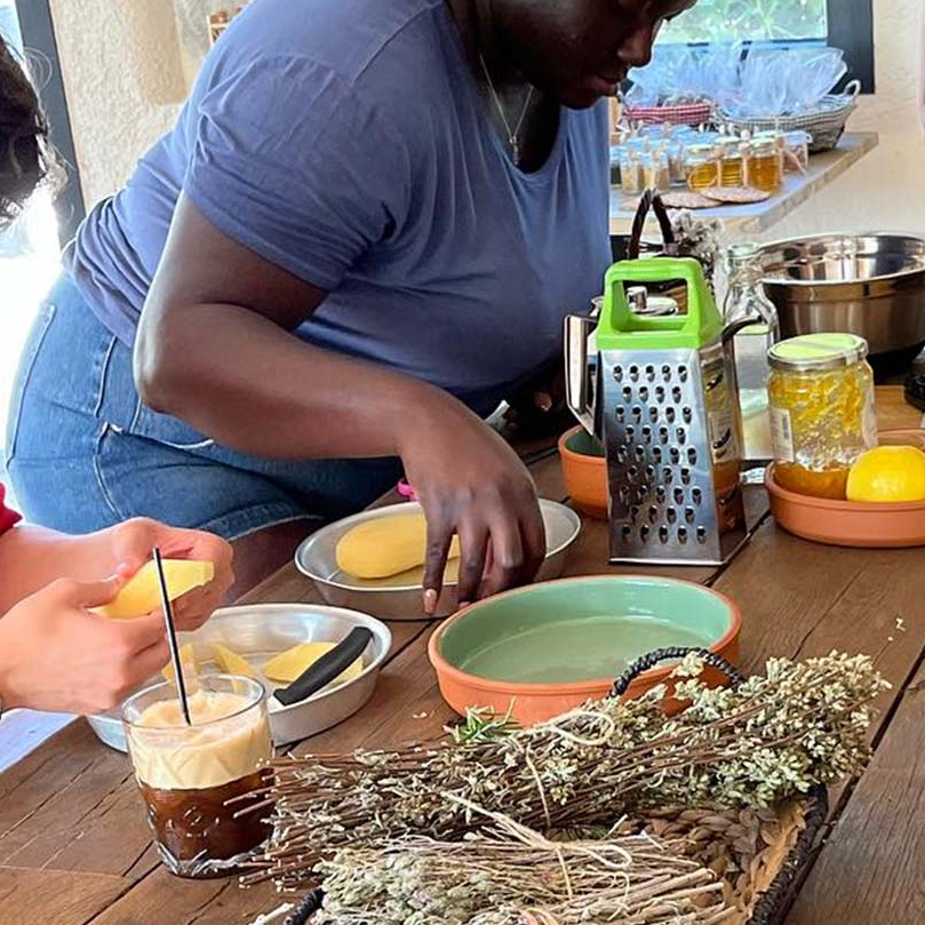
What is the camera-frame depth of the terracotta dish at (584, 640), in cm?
166.2
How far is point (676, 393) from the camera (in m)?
1.877
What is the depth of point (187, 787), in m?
1.301
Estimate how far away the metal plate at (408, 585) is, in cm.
188.2
